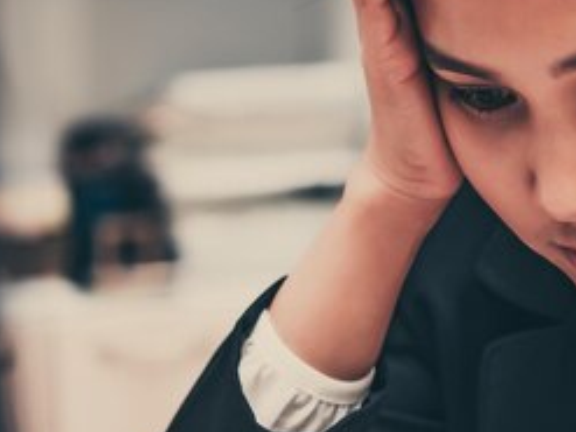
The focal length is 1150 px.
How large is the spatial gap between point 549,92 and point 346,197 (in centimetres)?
21

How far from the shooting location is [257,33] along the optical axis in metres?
1.94

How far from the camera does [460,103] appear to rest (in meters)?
0.68

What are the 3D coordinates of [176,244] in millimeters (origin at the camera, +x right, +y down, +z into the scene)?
(-164, 41, 1706)

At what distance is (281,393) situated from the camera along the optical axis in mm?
735

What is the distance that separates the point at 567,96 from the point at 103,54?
54.5 inches

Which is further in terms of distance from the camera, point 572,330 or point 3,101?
point 3,101

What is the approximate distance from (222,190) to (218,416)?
999 mm

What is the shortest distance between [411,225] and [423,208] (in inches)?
0.6

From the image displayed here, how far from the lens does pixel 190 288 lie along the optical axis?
167 cm

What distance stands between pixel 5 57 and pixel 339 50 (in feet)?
1.76

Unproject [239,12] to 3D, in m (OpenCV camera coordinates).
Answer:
(-0.08, -0.34, 1.92)

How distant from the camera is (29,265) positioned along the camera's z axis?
5.63 ft

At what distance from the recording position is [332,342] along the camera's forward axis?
0.74 metres

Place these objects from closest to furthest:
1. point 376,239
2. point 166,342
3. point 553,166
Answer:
point 553,166
point 376,239
point 166,342

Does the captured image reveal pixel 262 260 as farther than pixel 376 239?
Yes

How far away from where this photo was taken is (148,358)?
1.63m

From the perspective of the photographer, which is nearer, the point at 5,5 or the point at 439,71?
the point at 439,71

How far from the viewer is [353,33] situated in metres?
1.79

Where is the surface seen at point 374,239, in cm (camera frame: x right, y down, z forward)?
(6, 2, 75)

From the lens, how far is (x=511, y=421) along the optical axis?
82cm

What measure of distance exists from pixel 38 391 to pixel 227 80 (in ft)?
1.73

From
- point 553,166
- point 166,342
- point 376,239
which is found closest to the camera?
point 553,166
